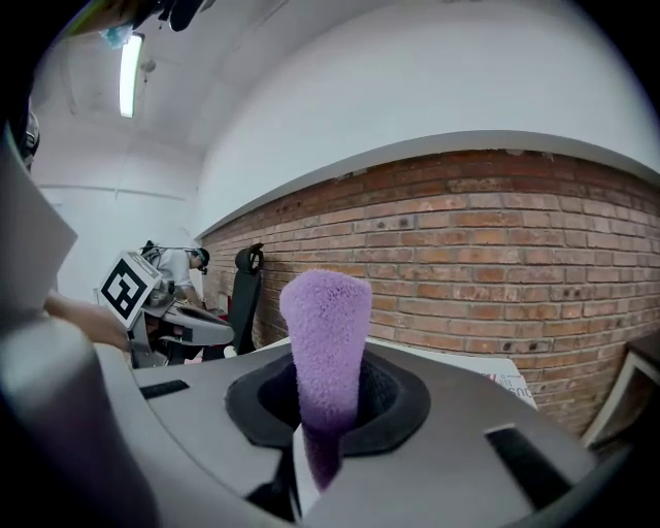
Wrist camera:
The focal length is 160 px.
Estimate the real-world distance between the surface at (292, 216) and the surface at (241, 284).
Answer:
Straight-line distance, the surface at (292, 216) to the surface at (241, 284): 0.513m.
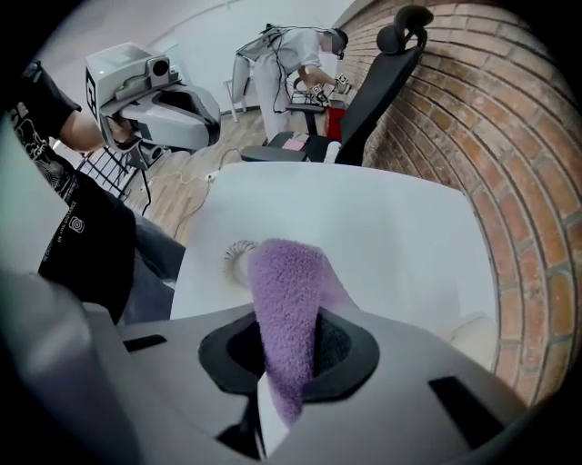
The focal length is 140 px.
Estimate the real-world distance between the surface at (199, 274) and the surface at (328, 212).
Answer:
Straight-line distance, the surface at (199, 274) to the surface at (328, 212): 0.201m.
